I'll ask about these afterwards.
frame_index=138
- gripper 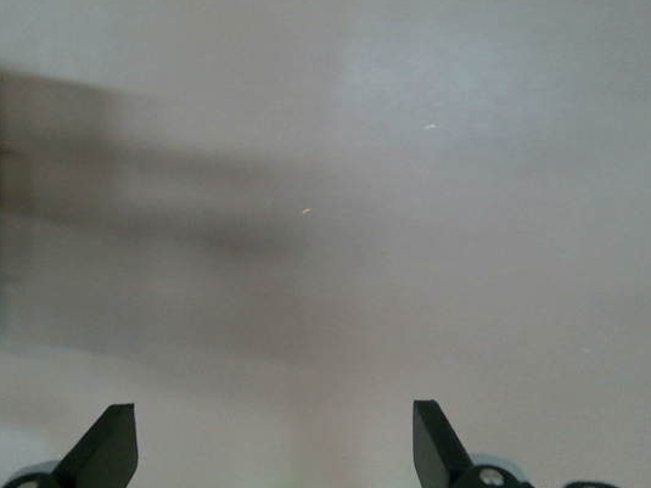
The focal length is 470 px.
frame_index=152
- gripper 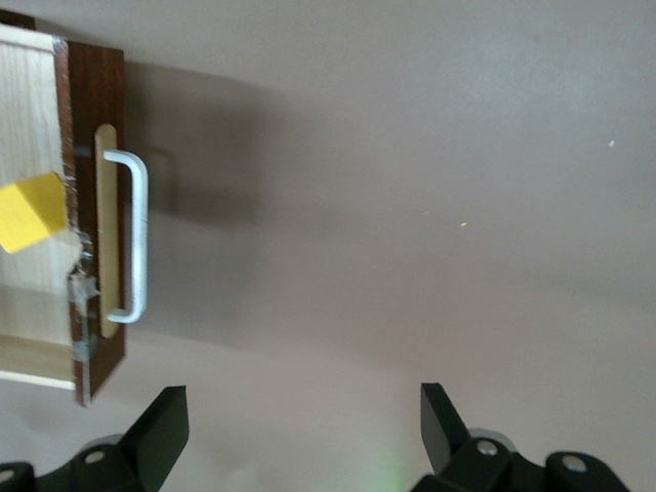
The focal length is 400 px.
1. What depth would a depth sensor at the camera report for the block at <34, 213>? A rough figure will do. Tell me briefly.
Somewhere near 33 cm.
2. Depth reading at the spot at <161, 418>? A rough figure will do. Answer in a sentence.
The camera is 13 cm from the spot at <161, 418>.
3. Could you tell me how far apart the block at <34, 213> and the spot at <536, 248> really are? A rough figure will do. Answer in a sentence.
I'd say 51 cm.
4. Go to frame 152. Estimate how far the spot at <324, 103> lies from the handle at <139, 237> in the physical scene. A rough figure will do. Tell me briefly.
Estimated: 23 cm.
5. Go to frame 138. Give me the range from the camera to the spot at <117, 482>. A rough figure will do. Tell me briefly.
Roughly 13 cm.
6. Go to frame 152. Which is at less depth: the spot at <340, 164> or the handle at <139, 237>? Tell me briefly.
The handle at <139, 237>.
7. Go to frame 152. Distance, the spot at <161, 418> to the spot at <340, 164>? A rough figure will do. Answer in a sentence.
It comes to 37 cm.
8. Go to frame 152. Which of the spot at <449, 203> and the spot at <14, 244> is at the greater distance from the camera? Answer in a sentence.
My answer is the spot at <449, 203>.
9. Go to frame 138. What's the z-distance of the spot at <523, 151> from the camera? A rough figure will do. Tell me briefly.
Somewhere near 54 cm.
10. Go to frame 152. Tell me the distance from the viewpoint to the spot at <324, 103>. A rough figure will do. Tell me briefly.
Close to 43 cm.
